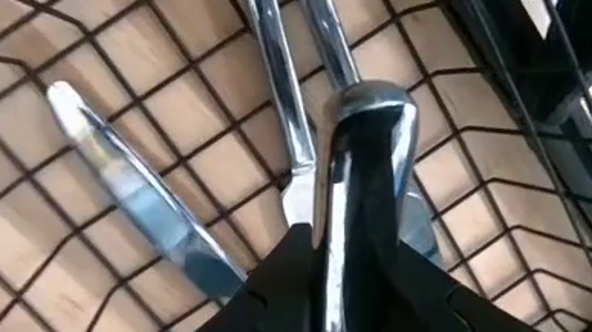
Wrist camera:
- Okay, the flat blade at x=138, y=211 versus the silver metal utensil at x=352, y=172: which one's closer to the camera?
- the silver metal utensil
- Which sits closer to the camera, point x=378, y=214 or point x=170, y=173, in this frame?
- point x=378, y=214
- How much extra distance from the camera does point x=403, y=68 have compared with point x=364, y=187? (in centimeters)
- 12.3 centimetres
